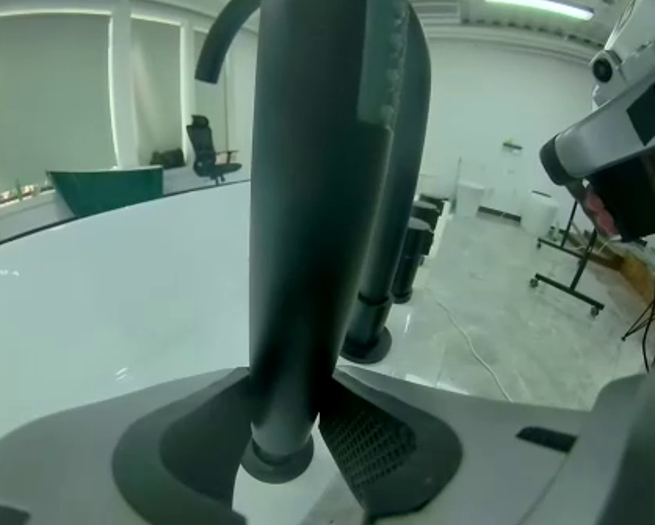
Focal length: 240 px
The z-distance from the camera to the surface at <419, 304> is 1.254 meters.
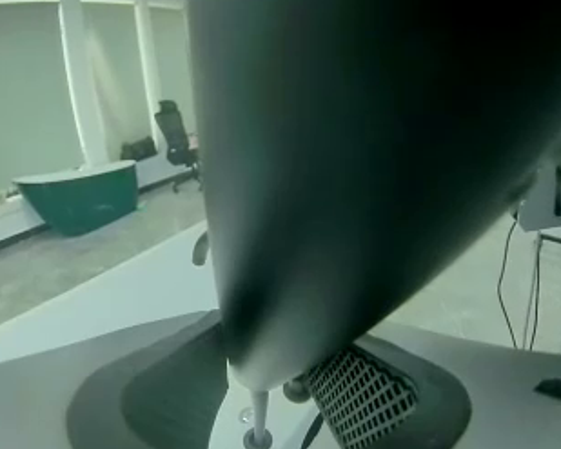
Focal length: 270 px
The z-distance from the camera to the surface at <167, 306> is 0.959 meters.
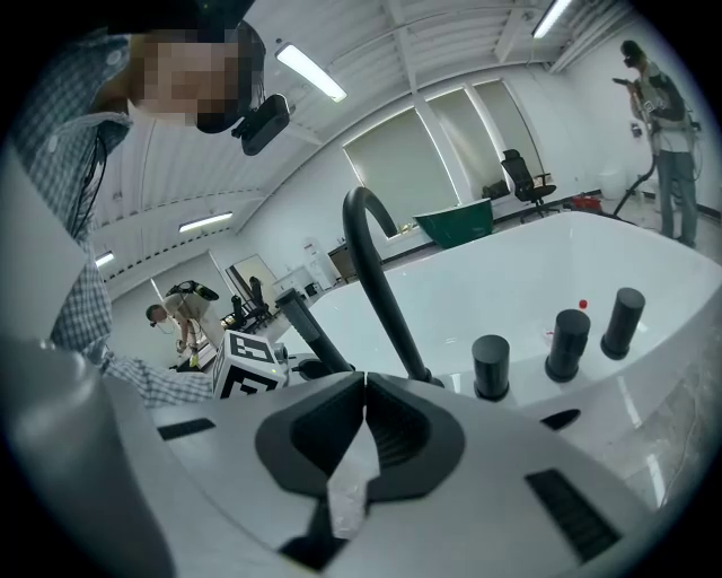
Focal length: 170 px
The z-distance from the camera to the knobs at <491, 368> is 0.155 meters.
